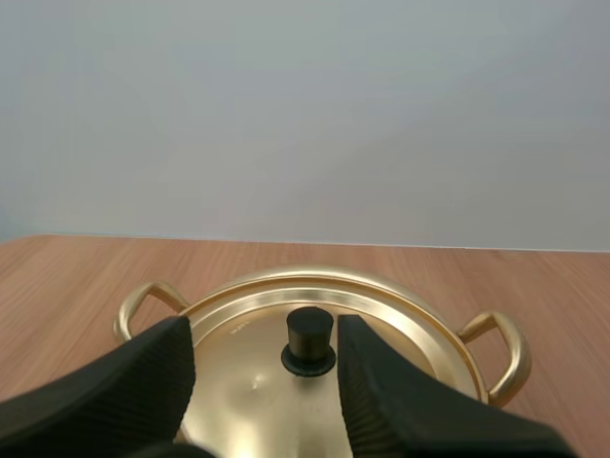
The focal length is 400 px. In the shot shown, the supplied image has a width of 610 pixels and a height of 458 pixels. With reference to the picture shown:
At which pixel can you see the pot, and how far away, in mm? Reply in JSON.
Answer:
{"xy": [464, 358], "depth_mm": 206}

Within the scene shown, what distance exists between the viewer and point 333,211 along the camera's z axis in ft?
1.393

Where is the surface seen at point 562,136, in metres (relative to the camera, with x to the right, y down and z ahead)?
(0.245, -0.088, 0.377)

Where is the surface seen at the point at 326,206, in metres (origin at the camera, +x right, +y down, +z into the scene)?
(0.023, -0.024, 0.422)

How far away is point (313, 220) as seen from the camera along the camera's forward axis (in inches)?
16.94

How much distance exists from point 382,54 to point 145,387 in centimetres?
33.4

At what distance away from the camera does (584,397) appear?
0.272m

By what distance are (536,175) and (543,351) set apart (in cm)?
18.0

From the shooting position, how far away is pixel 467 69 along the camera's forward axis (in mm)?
350

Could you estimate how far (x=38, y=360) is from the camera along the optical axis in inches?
11.58

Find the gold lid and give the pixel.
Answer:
(244, 401)

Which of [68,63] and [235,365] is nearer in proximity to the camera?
[235,365]

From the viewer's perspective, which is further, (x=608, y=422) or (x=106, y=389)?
(x=608, y=422)

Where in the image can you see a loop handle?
[508,353]

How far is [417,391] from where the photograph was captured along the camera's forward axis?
6.9 centimetres

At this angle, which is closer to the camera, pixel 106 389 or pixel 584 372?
pixel 106 389

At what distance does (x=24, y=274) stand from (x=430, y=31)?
1.434 ft

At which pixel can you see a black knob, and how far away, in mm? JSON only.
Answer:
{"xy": [310, 341], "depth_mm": 193}

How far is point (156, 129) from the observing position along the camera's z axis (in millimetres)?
386

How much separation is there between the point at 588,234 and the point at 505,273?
11.5 cm

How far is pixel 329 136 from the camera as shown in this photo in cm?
38.4
